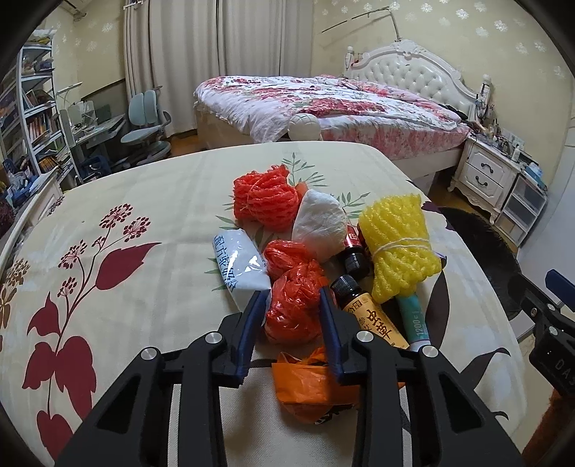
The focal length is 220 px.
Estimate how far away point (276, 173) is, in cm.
19.0
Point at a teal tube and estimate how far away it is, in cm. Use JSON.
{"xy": [412, 315], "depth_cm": 14.0}
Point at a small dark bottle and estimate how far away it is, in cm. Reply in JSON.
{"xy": [354, 260], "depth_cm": 16.3}
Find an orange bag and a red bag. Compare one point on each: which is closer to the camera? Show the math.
Orange bag: at (308, 389), depth ≈ 8.8 cm
Red bag: at (282, 255), depth ≈ 14.0 cm
Comparison: 8.8 < 14.0
Answer: orange bag
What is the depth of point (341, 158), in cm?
33.9
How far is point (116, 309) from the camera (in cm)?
14.0
